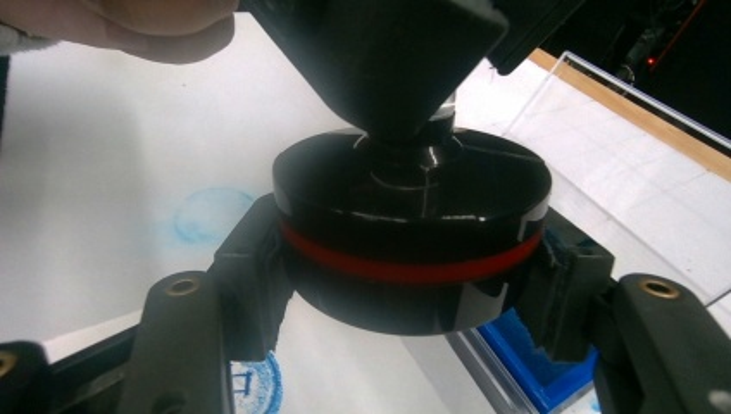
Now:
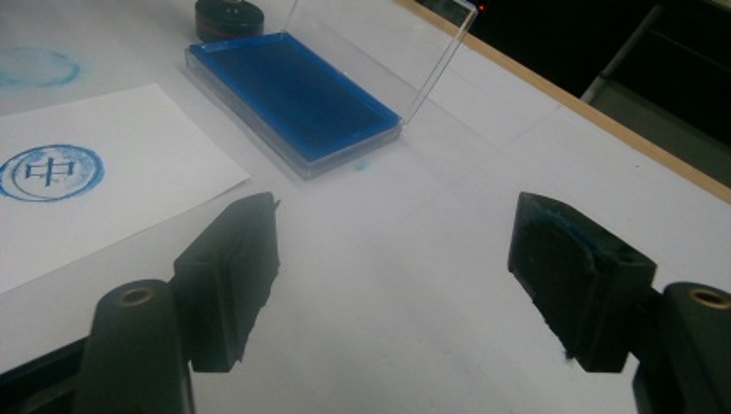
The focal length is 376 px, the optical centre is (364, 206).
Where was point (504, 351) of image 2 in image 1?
out of view
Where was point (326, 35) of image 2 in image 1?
hidden
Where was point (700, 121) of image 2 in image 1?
out of view
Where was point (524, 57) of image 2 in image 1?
[710, 122]
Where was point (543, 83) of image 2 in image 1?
out of view
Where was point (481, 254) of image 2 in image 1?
out of view
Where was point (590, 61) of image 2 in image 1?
out of view
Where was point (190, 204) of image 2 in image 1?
out of view
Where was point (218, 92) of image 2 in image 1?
hidden
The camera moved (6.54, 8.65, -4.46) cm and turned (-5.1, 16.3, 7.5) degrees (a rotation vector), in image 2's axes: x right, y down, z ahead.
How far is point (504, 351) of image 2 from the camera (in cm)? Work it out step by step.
Same point in image 1: out of view, so can't triangulate
Depth by eye ~ 17.7 cm
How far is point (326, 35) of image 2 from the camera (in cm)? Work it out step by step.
Same point in image 1: hidden, so can't triangulate
Depth by eye ~ 29.8 cm
